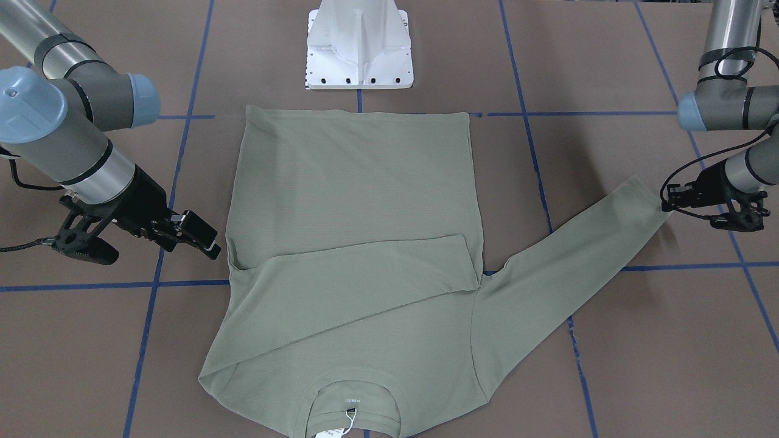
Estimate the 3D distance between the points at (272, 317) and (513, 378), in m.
0.459
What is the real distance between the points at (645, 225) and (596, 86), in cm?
38.9
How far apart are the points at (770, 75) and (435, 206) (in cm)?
101.5
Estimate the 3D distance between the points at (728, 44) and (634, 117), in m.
0.283
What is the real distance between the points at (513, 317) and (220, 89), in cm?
84.6
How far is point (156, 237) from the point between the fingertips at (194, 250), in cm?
5.7
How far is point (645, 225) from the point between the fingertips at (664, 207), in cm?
6.7
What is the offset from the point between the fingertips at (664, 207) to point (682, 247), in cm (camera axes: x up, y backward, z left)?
-8.6, 3.4, -1.7
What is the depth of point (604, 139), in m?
1.008
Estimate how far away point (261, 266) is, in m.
0.829
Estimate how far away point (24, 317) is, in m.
0.776
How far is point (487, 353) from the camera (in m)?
0.780
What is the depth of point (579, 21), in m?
1.176
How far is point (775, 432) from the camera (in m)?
0.750
